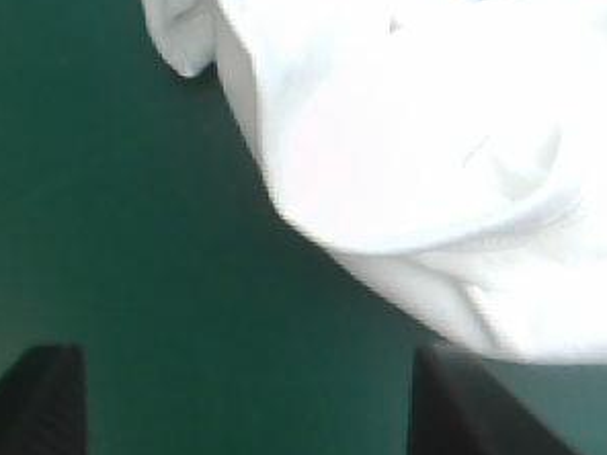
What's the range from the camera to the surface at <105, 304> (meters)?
0.297

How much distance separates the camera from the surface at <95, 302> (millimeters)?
297

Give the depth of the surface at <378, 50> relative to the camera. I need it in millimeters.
279

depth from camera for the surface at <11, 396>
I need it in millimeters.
100

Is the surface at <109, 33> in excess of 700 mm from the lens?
No.

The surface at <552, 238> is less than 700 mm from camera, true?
Yes.

